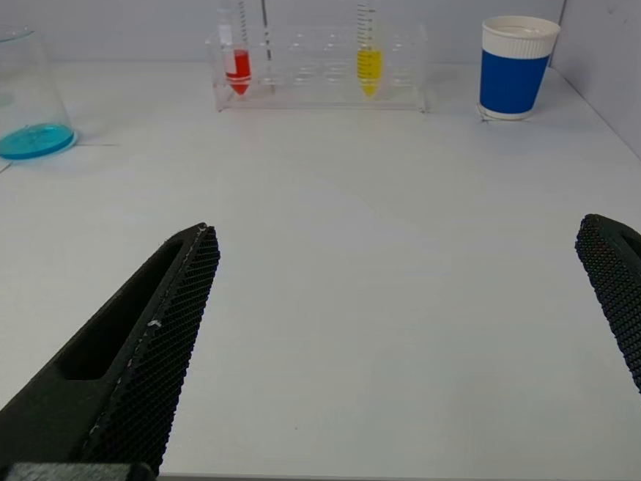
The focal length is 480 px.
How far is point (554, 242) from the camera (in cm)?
35.2
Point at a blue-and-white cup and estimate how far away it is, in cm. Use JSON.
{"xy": [519, 37], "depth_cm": 45.9}
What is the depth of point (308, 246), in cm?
34.8
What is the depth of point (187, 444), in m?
0.227
